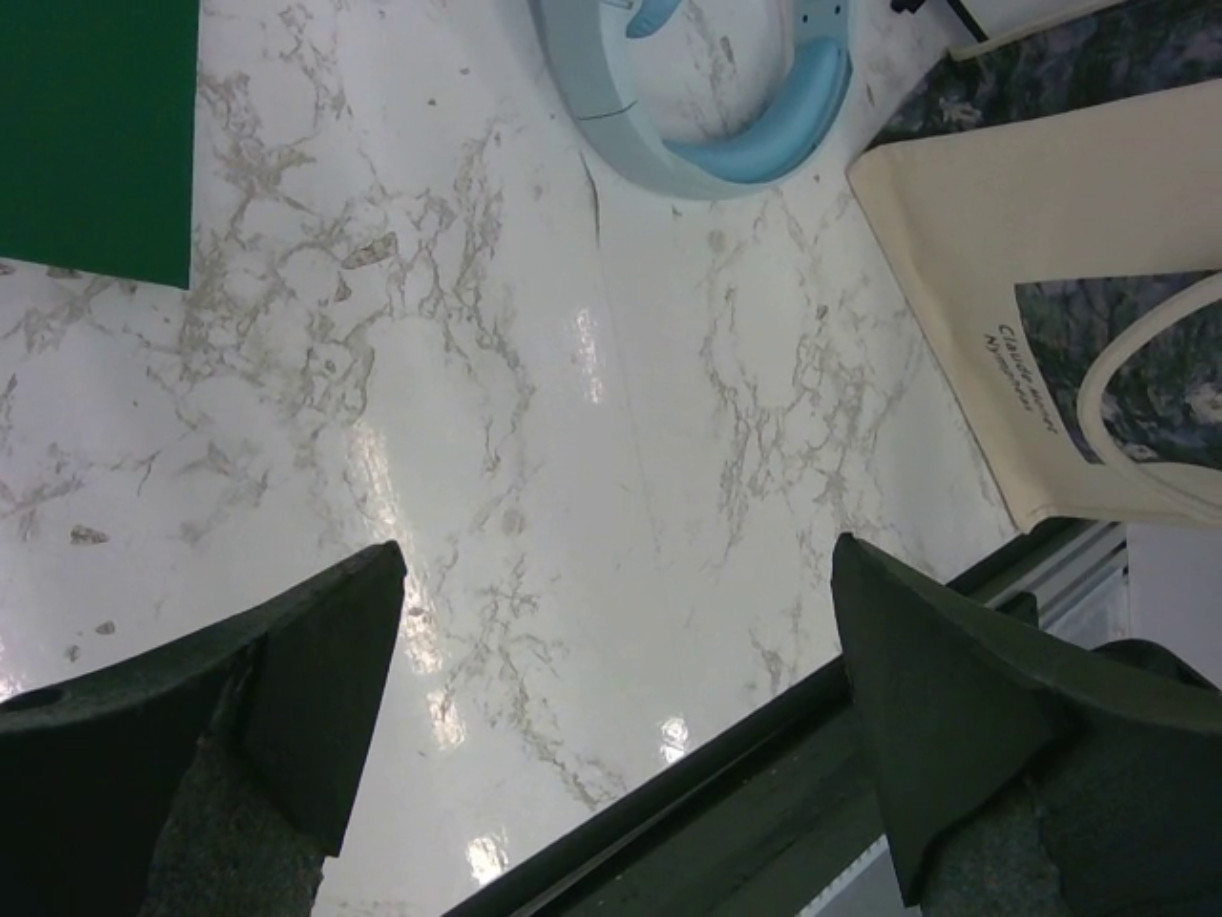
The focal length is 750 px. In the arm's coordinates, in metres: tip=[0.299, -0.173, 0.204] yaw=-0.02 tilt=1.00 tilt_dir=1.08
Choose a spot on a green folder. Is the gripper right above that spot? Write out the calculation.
Green folder: at (96, 75)
Where the gripper would land: (347, 495)
Gap right in the image ≈ -0.083 m
Gap up in the image ≈ 0.142 m
Image right, in the arm's axes = (cos(yaw), sin(yaw)) = (cos(-0.02), sin(-0.02)) = (1.000, -0.020)
Image up, in the arm's axes = (-sin(yaw), cos(yaw)) = (0.020, 1.000)
Move = gap right × image right + gap up × image up = -0.083 × (1.000, -0.020) + 0.142 × (0.020, 1.000) = (-0.080, 0.144) m
Goal = tip + move = (0.299, -0.173) + (-0.080, 0.144) = (0.219, -0.029) m
Distance to move = √((-0.080)² + 0.144²) = 0.165 m
Lined up (within 0.02 m)? 0.165 ≥ 0.02, so no
